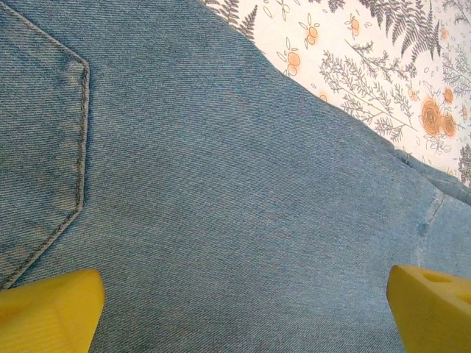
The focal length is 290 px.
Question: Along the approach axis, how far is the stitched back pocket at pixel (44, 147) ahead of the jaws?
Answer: Around 5.0 cm to go.

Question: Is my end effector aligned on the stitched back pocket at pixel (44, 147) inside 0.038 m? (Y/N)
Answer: N

